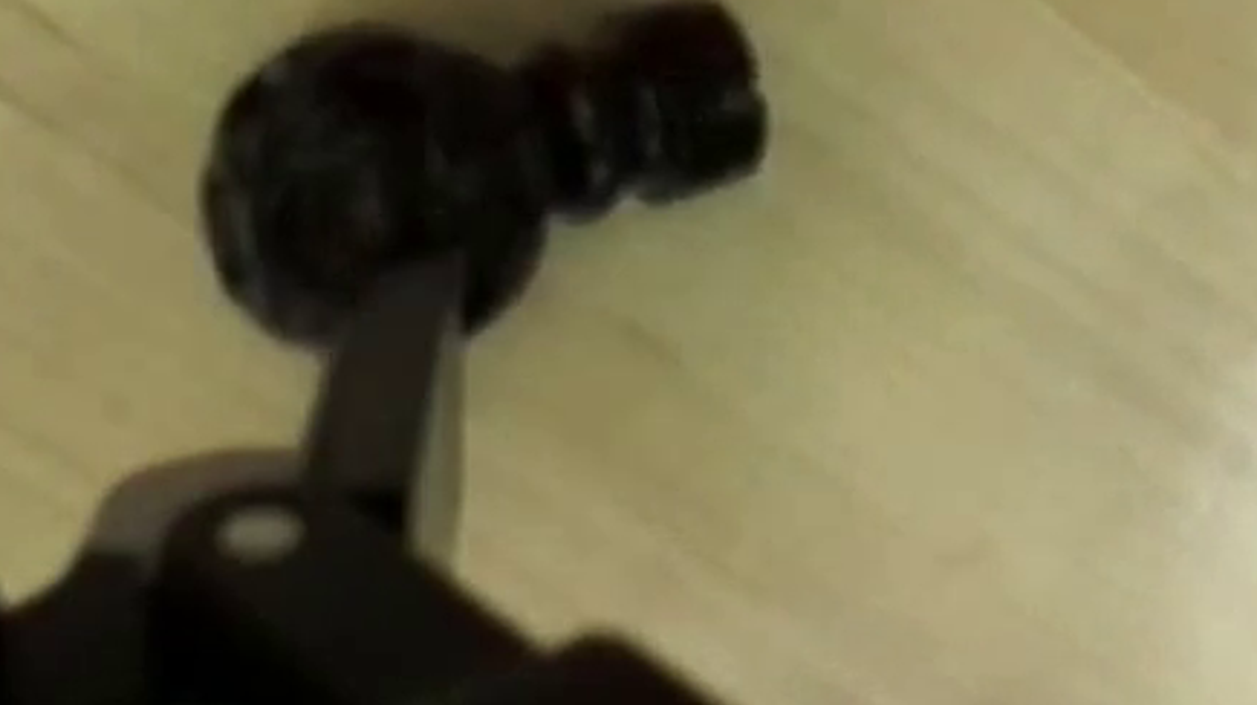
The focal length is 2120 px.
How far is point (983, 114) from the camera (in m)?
0.20
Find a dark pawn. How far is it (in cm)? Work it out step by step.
Pixel: (405, 151)
Endpoints: (205, 202), (764, 133)
Size in the image = √((764 - 205)² + (202 - 133)²) = 563 px
True size ≈ 4.5 cm
Depth = focal length × true size / size in the image = 2120 × 4.5 / 563 = 16.9 cm
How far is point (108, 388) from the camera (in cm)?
17.7
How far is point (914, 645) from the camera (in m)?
0.20
